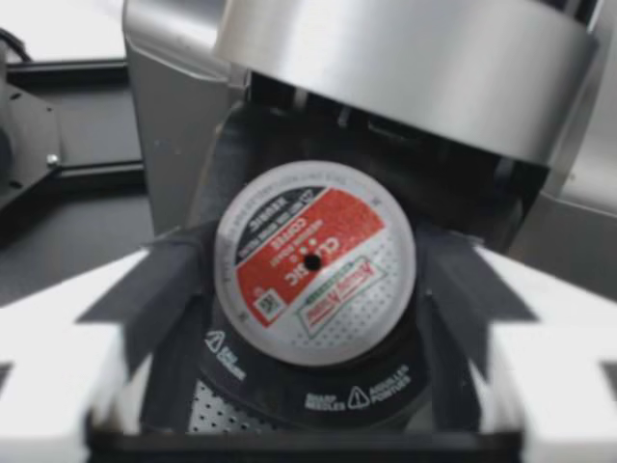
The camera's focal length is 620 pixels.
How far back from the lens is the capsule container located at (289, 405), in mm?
178mm

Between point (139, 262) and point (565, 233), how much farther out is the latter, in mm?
134mm

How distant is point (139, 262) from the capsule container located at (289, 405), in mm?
98mm

